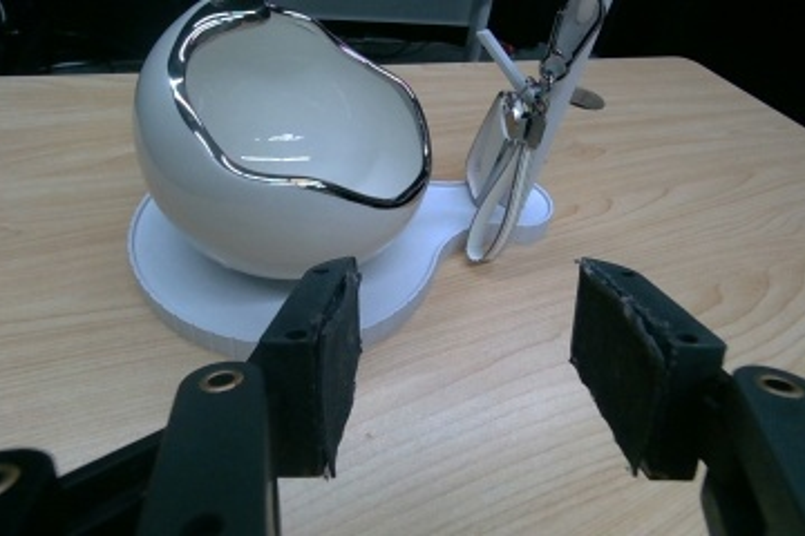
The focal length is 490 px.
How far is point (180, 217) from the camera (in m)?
0.198
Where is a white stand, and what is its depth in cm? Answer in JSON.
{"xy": [218, 304], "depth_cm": 23.3}
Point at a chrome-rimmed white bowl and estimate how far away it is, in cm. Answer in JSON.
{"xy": [282, 139], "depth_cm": 27.1}
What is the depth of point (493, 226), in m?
0.307
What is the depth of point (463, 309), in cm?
27.4
